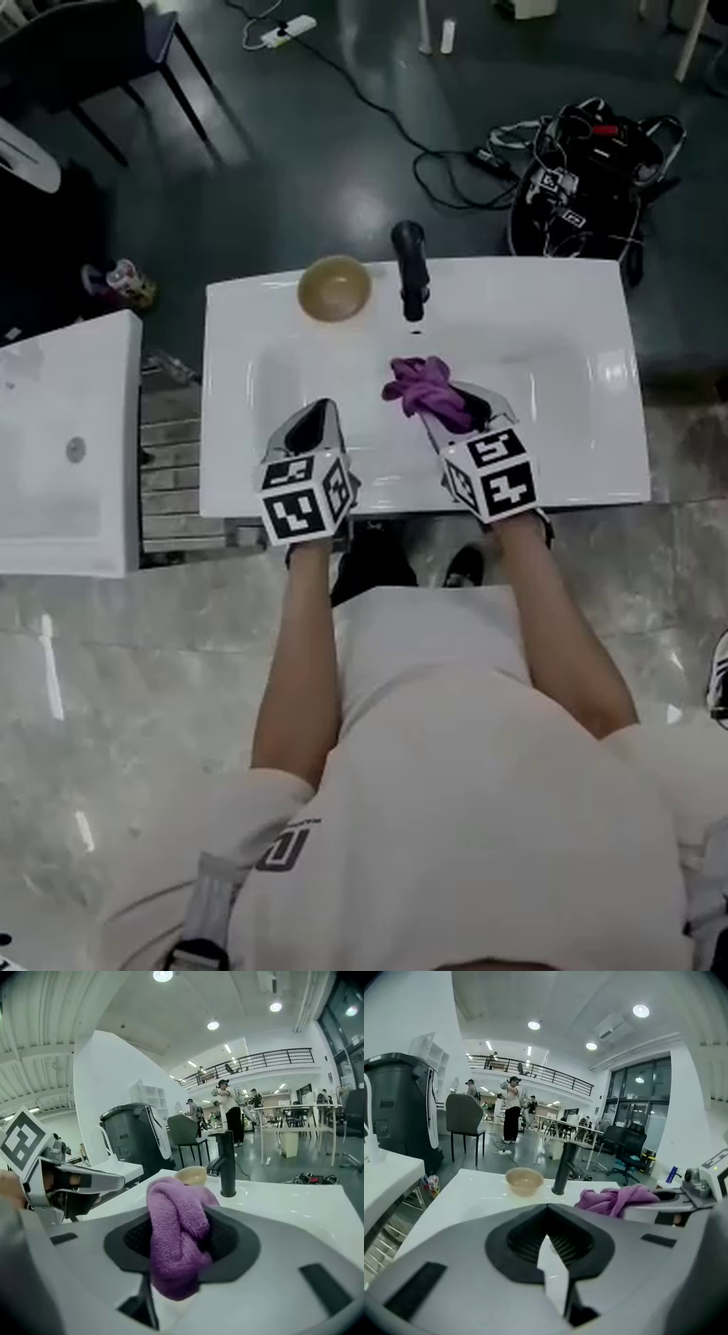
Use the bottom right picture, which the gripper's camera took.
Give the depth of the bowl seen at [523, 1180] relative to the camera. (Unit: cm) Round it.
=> The bowl seen at [523, 1180] lies at roughly 35 centimeters from the camera.
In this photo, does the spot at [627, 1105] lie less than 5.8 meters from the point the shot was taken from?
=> Yep
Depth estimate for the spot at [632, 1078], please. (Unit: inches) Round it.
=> The spot at [632, 1078] is at a depth of 129 inches.
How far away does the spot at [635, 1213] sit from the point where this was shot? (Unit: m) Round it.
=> From where the picture was taken, the spot at [635, 1213] is about 0.11 meters away.
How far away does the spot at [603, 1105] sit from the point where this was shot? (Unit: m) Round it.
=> The spot at [603, 1105] has a depth from the camera of 4.71 meters.
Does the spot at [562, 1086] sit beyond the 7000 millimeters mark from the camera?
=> Nope
